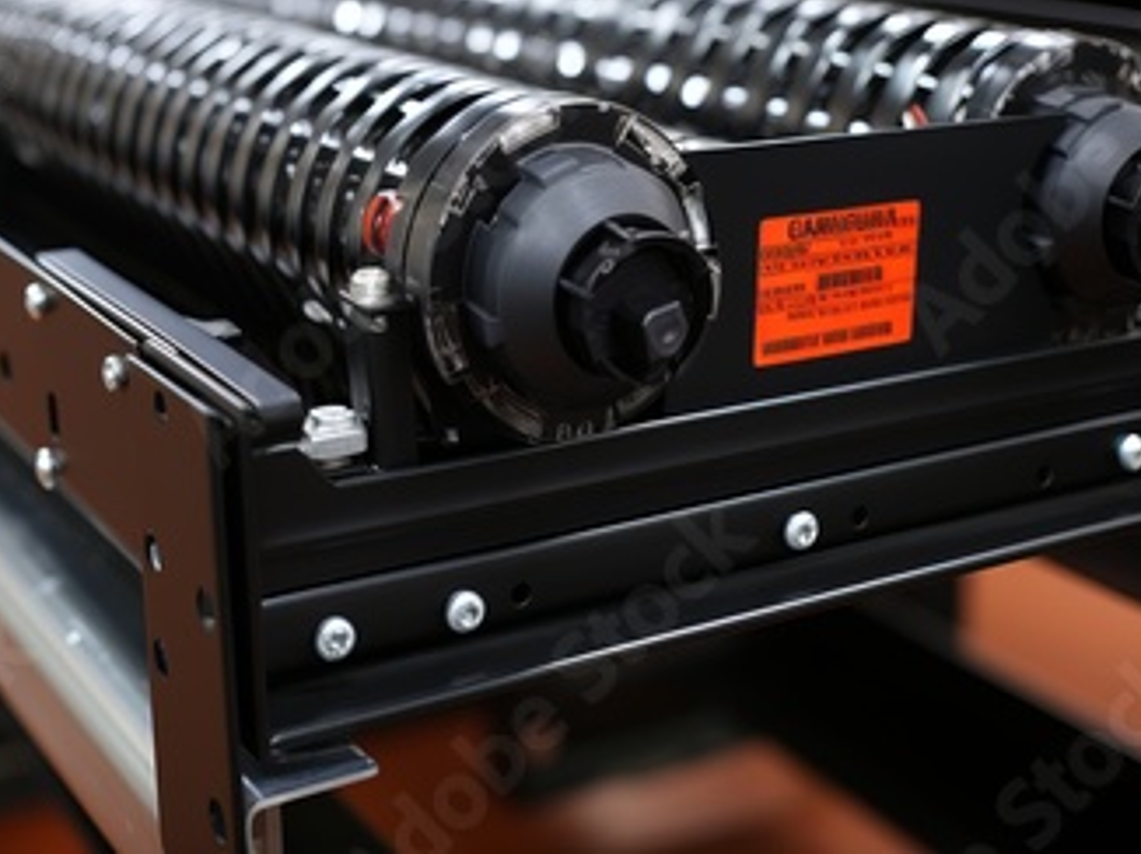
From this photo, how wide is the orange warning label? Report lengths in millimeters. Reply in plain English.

Width-wise, the orange warning label comes in at 64mm.

